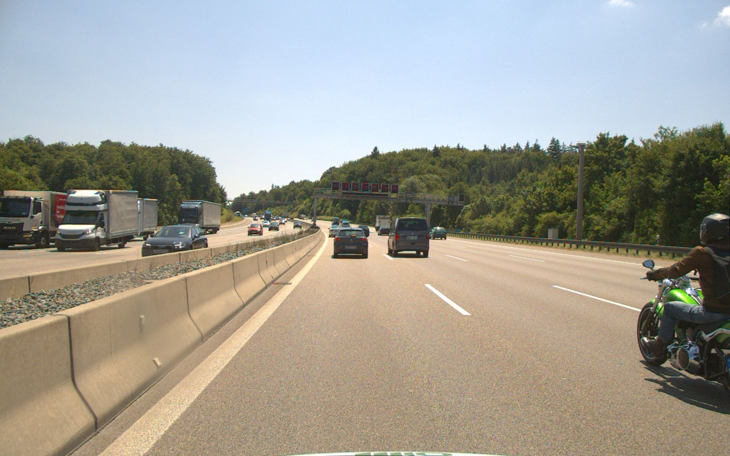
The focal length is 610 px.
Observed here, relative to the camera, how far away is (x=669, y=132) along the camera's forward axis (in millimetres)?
47899

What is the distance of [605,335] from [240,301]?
6.18m

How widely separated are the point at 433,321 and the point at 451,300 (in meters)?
2.85

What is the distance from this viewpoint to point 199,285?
28.1 feet

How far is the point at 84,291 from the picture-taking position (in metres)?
8.44

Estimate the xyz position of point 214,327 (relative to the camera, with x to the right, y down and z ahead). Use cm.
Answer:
(-220, 138, 862)

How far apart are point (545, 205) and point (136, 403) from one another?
221ft

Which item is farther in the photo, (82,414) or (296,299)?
(296,299)

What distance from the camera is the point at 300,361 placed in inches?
275

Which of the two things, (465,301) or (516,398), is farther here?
(465,301)

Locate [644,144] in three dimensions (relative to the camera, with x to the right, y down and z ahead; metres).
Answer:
(22.39, -6.18, 50.23)

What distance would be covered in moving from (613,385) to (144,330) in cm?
466

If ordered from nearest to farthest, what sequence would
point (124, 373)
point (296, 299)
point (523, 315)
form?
point (124, 373)
point (523, 315)
point (296, 299)

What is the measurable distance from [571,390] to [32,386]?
4.47m

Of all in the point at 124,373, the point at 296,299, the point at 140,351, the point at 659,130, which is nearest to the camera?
the point at 124,373

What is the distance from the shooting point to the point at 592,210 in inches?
2269

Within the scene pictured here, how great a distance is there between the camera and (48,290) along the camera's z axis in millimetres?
8355

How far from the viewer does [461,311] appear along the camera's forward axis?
11.3 meters

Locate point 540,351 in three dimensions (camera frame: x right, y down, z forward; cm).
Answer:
(210, 151, 763)

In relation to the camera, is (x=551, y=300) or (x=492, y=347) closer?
(x=492, y=347)

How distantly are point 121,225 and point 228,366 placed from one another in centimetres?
3238

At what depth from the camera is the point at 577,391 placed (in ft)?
18.9

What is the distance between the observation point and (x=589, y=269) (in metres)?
23.1
